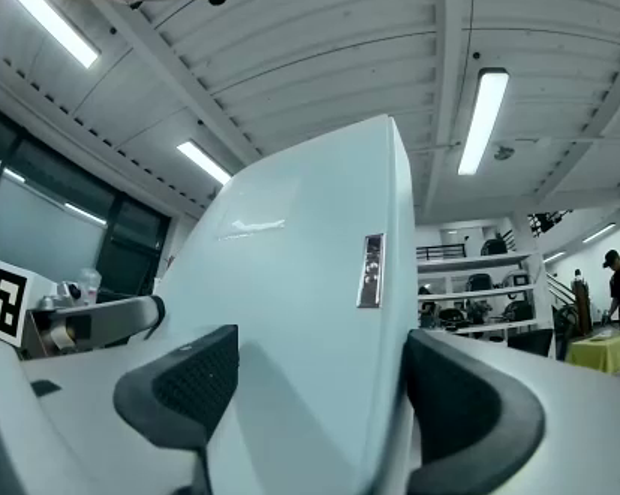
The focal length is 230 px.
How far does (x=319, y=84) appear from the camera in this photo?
162.4 centimetres

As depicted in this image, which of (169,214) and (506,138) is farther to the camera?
(169,214)

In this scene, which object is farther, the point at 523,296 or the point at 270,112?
the point at 523,296

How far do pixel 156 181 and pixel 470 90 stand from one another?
4426mm

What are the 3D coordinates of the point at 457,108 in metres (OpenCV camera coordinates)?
(1.385, -1.280, 1.646)

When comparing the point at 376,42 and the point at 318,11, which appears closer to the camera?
the point at 318,11

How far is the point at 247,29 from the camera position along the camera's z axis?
3.854ft

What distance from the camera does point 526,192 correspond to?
2.743 metres

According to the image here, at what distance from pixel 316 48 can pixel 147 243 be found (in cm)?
408.9

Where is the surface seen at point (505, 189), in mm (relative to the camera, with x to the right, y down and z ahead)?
(3039, -839, 2766)

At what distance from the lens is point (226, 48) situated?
132.0 cm

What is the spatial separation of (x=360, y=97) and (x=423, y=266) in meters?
2.272

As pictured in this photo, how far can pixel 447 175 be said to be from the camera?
267.1 centimetres

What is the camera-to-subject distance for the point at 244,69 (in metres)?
1.512

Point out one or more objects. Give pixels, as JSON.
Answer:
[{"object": "narrow metal label holder", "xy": [372, 272]}, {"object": "folder", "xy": [310, 290]}]

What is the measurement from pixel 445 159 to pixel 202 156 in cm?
277.6

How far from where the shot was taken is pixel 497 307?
15.123 feet

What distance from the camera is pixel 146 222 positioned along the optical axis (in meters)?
3.654
